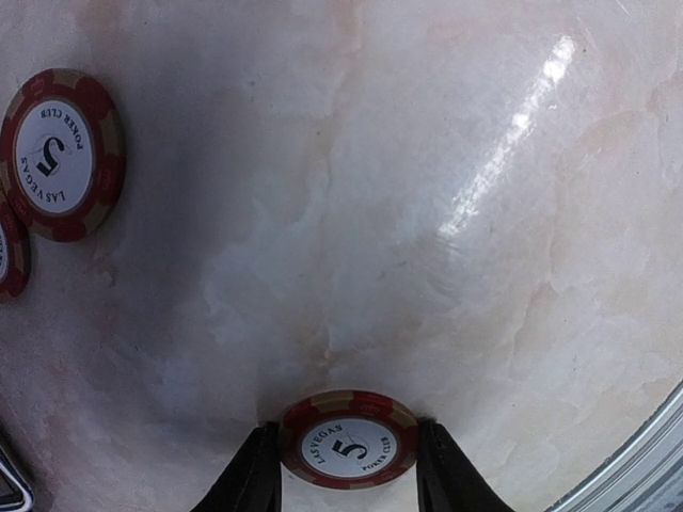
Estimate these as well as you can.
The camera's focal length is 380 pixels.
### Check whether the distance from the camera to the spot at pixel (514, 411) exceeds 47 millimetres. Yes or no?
Yes.

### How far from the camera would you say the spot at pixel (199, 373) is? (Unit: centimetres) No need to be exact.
Close to 9 centimetres.

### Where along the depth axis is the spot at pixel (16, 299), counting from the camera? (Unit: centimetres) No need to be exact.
I'd estimate 8 centimetres.

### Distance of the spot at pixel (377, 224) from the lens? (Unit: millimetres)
73 millimetres or so.

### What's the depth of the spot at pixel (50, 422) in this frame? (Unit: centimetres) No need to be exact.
Maybe 10 centimetres.

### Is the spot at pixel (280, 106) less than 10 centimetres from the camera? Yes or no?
Yes.

